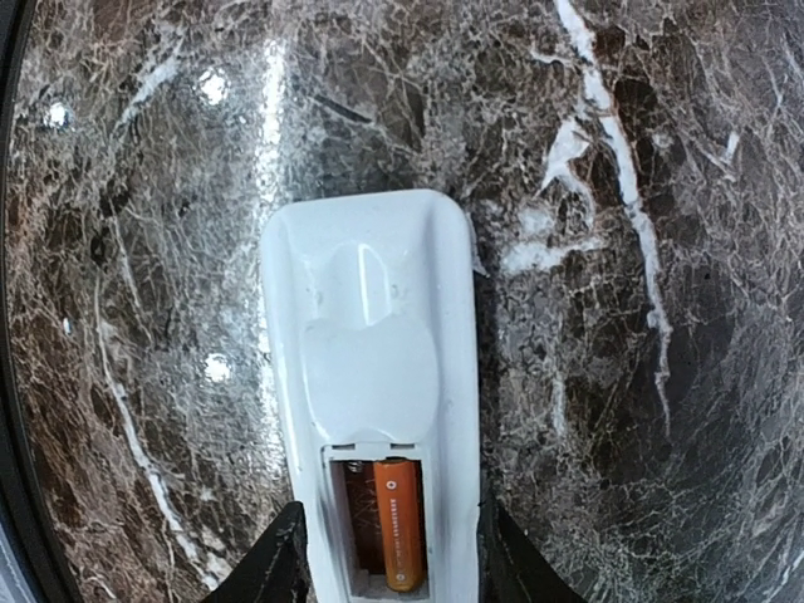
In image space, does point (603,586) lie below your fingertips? Yes.
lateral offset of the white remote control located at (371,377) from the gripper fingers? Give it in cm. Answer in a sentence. That's 0.4 cm to the left.
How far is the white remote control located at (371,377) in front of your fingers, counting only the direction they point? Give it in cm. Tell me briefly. Estimated 1.2 cm.
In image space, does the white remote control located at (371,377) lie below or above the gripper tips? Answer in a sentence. The white remote control located at (371,377) appears above the gripper tips in the photo.
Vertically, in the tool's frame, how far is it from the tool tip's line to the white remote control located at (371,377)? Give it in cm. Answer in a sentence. Go 3.4 cm up.
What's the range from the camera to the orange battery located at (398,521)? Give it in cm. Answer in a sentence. It's 9.5 cm away.
